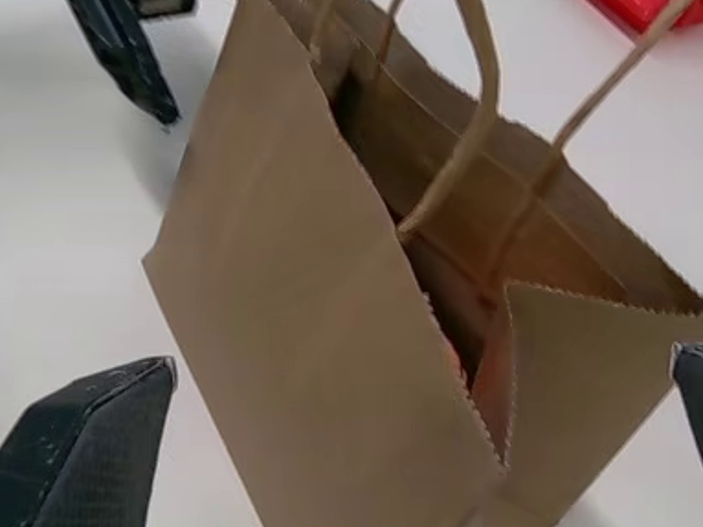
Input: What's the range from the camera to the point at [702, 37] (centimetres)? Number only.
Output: 63.2
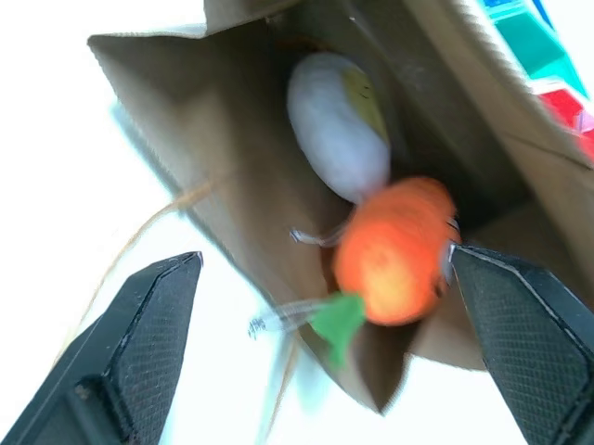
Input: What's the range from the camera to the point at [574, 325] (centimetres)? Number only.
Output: 6.1
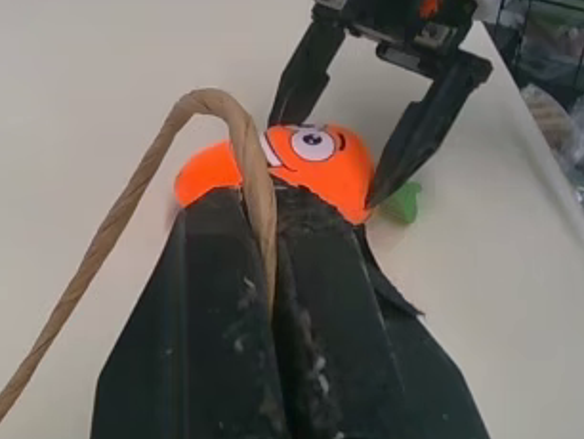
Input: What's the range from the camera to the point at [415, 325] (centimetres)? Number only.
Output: 7.2
